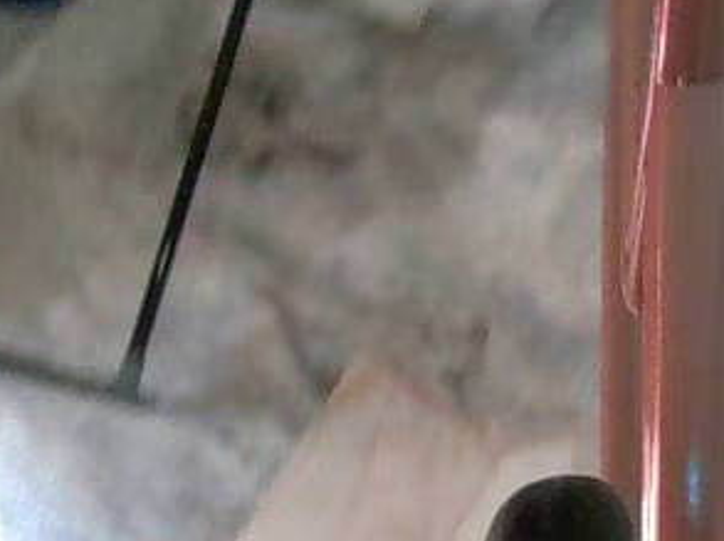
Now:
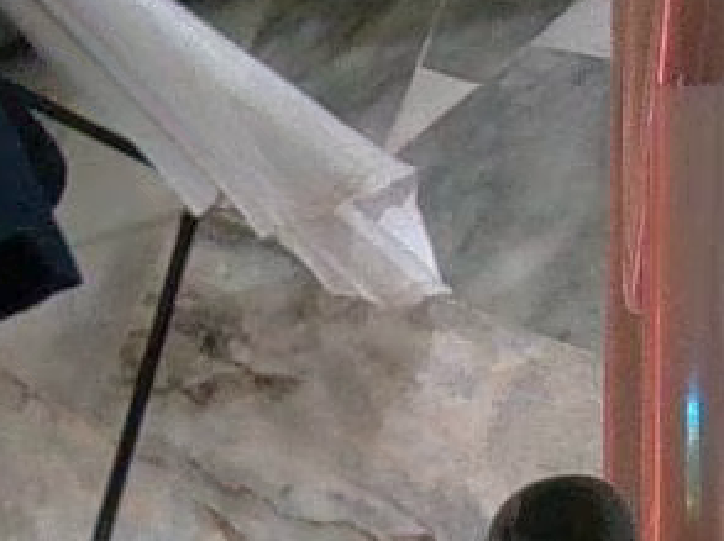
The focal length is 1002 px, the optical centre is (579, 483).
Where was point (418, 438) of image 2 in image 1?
[479, 224]
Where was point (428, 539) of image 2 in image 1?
[481, 330]
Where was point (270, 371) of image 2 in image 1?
[330, 143]
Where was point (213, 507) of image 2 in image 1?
[264, 280]
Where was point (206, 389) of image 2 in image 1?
[262, 158]
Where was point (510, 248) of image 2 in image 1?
[591, 29]
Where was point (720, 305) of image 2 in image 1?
moved
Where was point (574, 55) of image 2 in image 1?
out of view
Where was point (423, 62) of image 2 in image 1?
out of view
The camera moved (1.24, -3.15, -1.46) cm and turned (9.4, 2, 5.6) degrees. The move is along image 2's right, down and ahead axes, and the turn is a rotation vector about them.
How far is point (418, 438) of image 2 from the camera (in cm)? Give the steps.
Match in image 1: (479, 224)
Lens distortion: small
Without the rotation = (479, 224) rotated by (-9.4, -2, -5.6) degrees = (430, 405)
Shift in y = 405 - 438 = -33 px
Pixels from centre = 405 - 483 = -78 px
Depth = (focal length × move down - pixels from centre × move ahead) / shift = (1002 × (-3.15) - (-78) × (-1.46)) / (-33) = (-3156.3 - 113.88) / (-33) = -3270.18 / (-33) = 99.1 cm
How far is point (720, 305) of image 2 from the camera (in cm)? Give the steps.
Match in image 1: it moved, so can't triangulate
Estimated depth ≈ 6.7 cm
